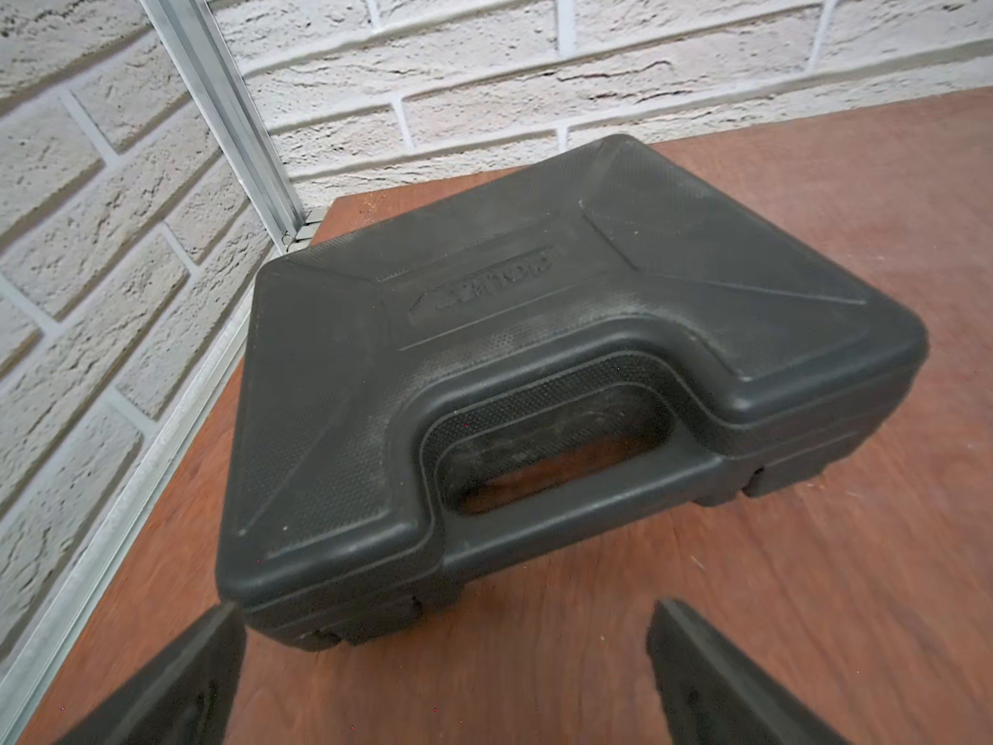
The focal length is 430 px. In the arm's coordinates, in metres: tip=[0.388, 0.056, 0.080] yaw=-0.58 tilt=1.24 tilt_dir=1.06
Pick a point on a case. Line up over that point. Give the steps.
Case: at (511, 375)
Spot straight below the gripper: (501, 684)
Gap right in the picture ≈ 0.018 m
Gap up in the picture ≈ 0.079 m
Picture right, in the arm's axes = (cos(yaw), sin(yaw)) = (cos(-0.58), sin(-0.58)) = (0.836, -0.548)
Picture up, in the arm's axes = (-sin(yaw), cos(yaw)) = (0.548, 0.836)
Move = gap right × picture right + gap up × picture up = 0.018 × (0.836, -0.548) + 0.079 × (0.548, 0.836) = (0.058, 0.056) m
New position = tip + move = (0.388, 0.056) + (0.058, 0.056) = (0.446, 0.112) m
Distance to move = √(0.058² + 0.056²) = 0.081 m
Already lined up (within 0.02 m)? 0.081 ≥ 0.02, so no
